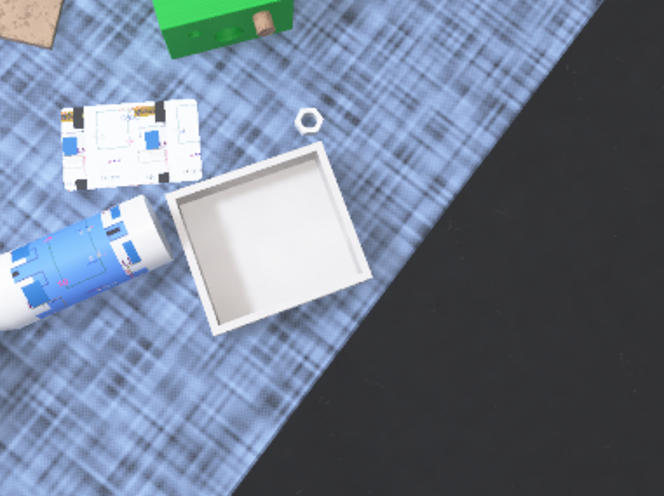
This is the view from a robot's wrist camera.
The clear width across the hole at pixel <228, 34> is 1.9 centimetres.
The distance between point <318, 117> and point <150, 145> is 10.8 centimetres.
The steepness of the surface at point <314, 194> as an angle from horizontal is 1°.
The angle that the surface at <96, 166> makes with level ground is 0°.
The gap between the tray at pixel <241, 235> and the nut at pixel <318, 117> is 1.1 centimetres.
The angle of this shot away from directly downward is 8°.
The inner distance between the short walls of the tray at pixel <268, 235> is 9.0 centimetres.
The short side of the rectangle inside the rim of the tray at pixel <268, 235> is 8.0 centimetres.
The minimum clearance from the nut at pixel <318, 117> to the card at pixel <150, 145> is 6.2 centimetres.
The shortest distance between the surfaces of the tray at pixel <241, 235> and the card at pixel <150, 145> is 0.8 centimetres.
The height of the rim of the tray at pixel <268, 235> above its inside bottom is 2.3 centimetres.
